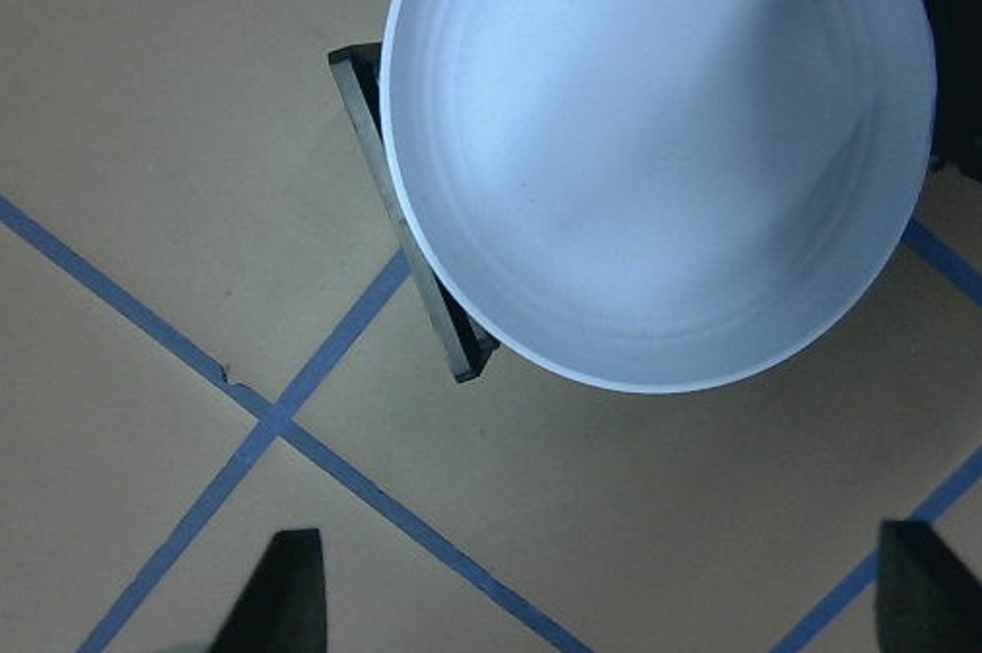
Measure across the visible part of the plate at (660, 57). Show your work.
Real span ≈ 17.7 cm
Edges: (382, 88), (934, 88)
Span in pixels = 934 − 382 = 552 px
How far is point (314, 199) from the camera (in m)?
0.370
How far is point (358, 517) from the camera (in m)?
0.400
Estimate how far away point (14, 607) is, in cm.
41.9
